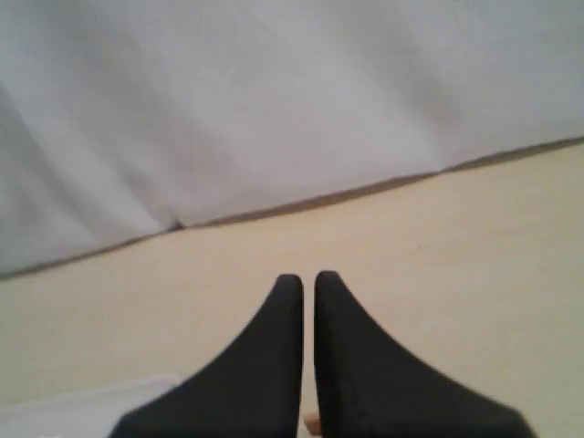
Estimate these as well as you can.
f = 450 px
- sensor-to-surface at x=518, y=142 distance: 59.0 cm.
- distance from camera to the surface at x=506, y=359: 38.4 cm.
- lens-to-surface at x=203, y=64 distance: 53.5 cm.
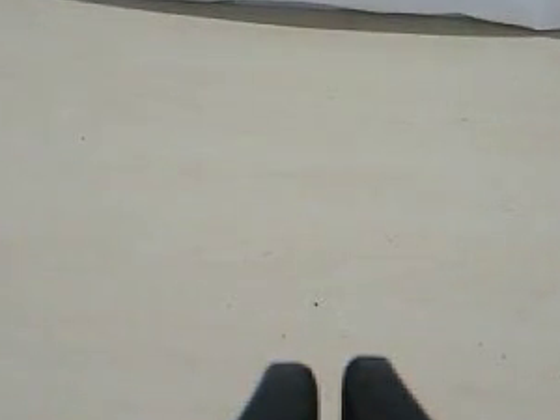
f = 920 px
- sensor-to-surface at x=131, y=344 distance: 39.6 cm.
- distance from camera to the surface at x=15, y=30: 66.2 cm.
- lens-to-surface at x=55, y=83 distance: 59.7 cm.
